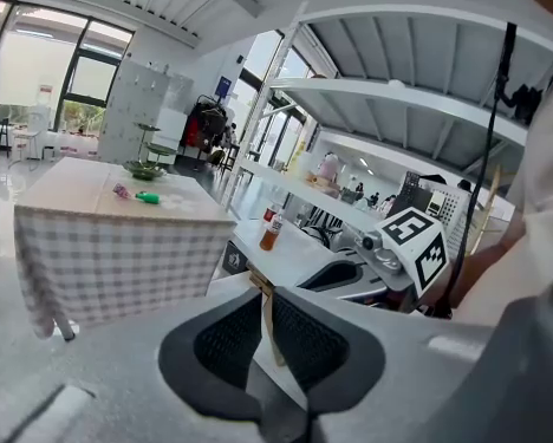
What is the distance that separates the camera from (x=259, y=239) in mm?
971

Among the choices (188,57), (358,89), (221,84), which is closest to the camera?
(358,89)

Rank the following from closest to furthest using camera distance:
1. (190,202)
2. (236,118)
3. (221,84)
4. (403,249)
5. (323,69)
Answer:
(403,249)
(190,202)
(221,84)
(236,118)
(323,69)

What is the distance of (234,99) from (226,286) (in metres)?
4.370

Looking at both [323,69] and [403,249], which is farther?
[323,69]

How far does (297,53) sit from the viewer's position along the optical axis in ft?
13.459

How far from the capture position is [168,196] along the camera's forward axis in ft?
2.411

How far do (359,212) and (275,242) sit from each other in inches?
20.77

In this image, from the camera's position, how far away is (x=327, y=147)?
1180 mm

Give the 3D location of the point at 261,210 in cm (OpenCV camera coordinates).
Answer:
(-25.6, -18.3, 307.5)

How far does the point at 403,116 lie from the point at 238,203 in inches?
105.30

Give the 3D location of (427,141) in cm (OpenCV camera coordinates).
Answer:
(72.6, -36.2, 65.8)

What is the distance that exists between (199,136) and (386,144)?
345.5cm

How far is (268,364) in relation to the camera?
840 mm

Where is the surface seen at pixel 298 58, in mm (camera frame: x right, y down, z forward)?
(740, -5056, 4240)

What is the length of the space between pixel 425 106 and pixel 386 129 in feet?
1.372

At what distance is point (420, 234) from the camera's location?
173 millimetres

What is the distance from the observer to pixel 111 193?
0.536 m

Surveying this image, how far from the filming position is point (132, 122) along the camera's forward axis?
2.212 metres

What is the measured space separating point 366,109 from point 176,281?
1.153m

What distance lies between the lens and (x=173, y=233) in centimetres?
62.3

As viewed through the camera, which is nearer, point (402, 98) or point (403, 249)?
point (403, 249)

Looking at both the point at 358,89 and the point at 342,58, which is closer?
the point at 358,89
